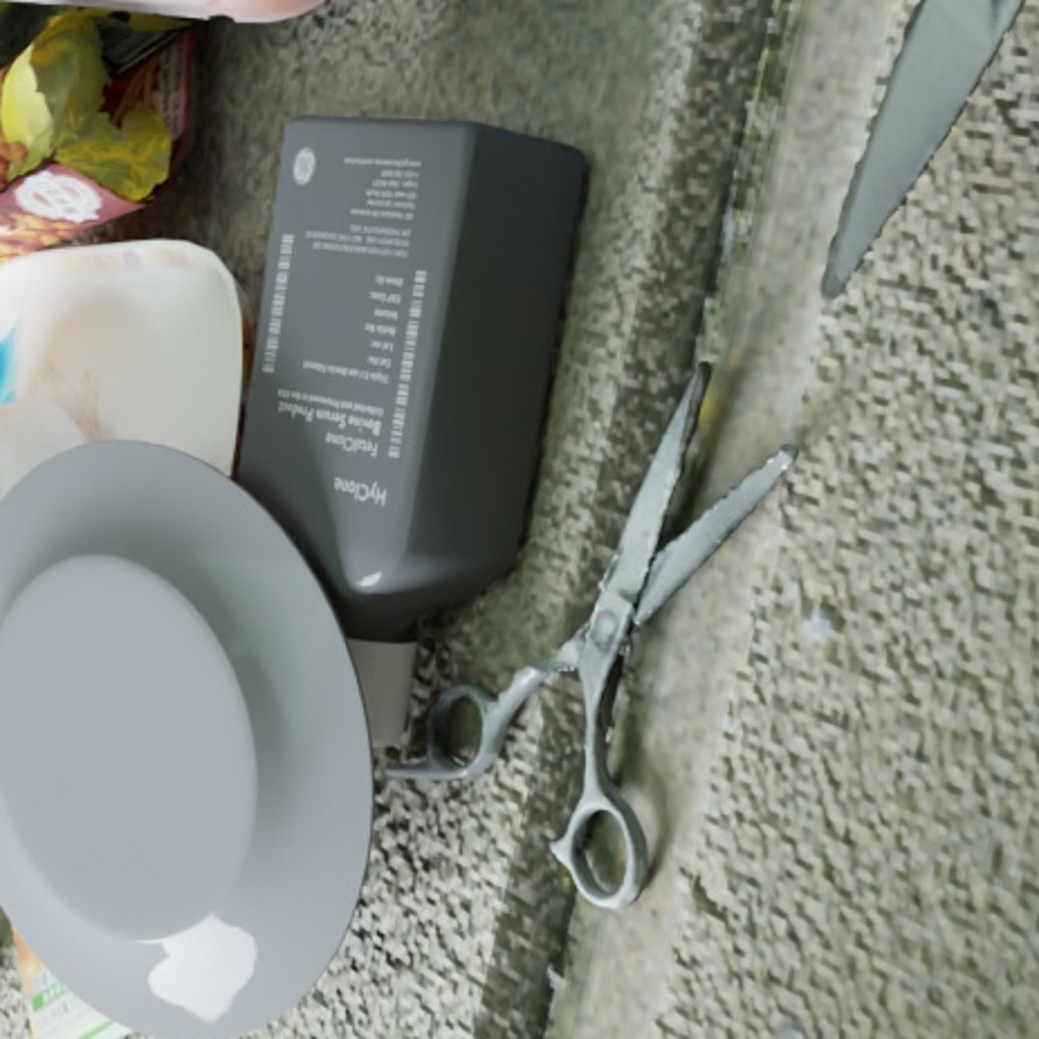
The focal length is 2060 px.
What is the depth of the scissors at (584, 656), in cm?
54.5
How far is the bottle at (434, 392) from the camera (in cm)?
58.3
